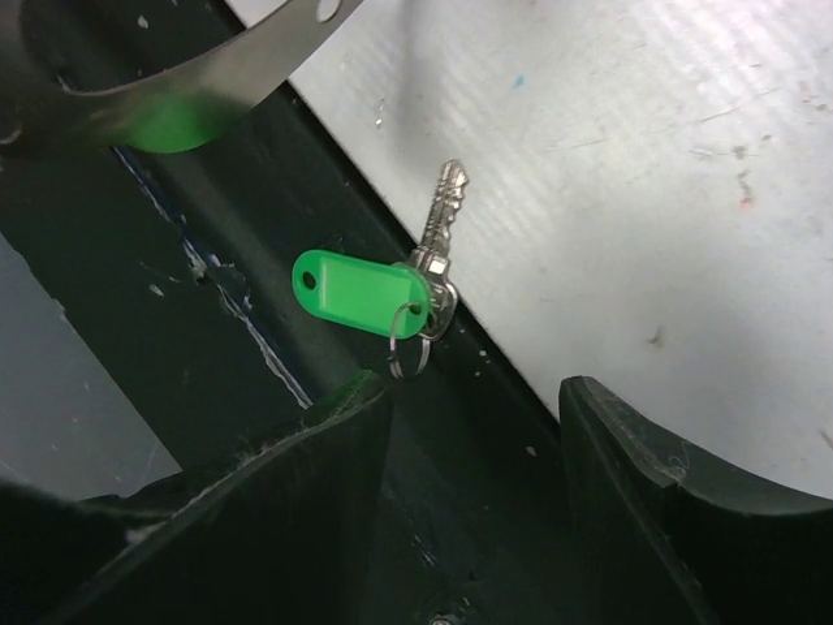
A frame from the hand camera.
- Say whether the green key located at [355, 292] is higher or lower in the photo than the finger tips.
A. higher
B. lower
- A
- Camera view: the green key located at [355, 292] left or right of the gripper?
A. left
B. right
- A
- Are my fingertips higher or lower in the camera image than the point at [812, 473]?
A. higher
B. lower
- A
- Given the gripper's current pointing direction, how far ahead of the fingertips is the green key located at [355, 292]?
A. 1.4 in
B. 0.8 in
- A
